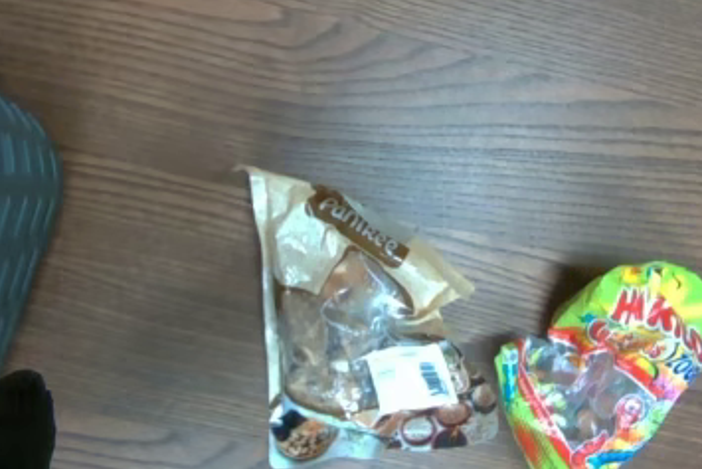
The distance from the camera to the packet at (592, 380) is 40.1 cm.
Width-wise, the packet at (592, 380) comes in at 9.2 cm.
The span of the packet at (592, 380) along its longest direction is 15.4 cm.
